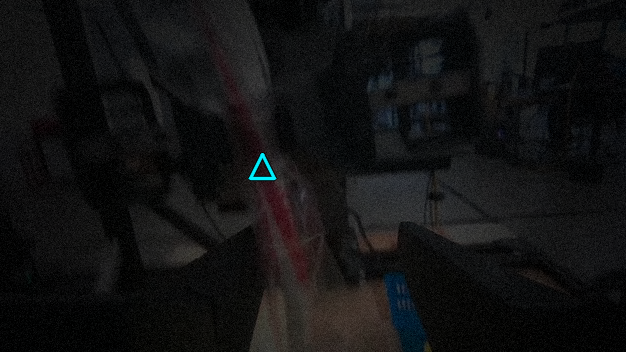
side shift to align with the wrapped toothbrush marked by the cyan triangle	2 centimeters left
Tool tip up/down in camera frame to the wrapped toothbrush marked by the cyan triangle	up
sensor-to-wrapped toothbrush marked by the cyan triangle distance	7 centimeters
